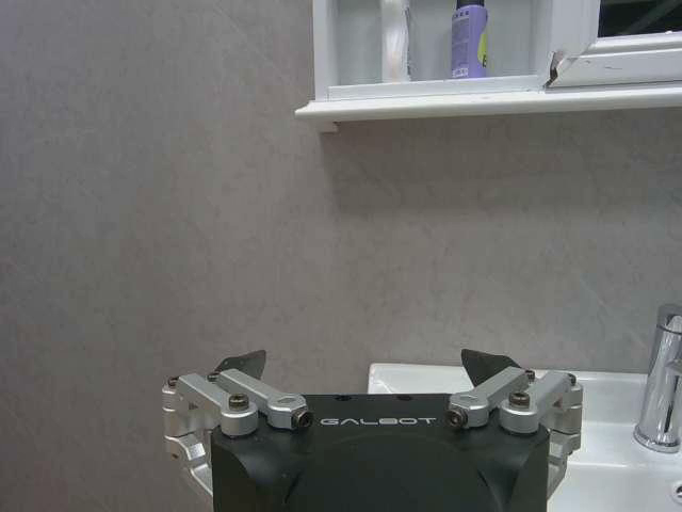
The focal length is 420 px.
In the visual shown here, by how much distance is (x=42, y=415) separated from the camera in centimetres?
81.5

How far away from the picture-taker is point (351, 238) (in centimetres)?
65.5

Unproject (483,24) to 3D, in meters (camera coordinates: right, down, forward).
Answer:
(0.174, -0.295, 0.515)

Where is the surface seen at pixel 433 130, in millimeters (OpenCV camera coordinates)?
(132, -191, 608)

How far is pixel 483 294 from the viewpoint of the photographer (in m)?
0.637

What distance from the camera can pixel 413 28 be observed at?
589 millimetres

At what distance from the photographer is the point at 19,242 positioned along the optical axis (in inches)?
29.84

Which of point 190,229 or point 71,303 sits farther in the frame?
point 71,303

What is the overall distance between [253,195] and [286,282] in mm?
149

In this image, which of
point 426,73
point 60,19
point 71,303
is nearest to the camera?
point 426,73

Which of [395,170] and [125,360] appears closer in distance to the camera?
[395,170]

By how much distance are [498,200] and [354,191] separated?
0.212 m

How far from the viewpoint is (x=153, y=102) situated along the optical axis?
0.672m

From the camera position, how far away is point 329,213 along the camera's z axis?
0.654m

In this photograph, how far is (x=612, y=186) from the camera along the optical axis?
0.581 metres

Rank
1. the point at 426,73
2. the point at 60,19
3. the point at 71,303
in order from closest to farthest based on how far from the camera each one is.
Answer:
the point at 426,73 < the point at 60,19 < the point at 71,303

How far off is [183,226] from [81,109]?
26.1 cm

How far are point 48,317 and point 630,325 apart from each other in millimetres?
984

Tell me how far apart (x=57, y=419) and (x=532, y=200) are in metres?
0.945

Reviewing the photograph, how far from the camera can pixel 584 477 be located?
53.0 centimetres

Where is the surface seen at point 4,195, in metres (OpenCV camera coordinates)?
(-0.607, -0.119, 0.747)

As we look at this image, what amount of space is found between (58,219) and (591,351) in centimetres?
91.1
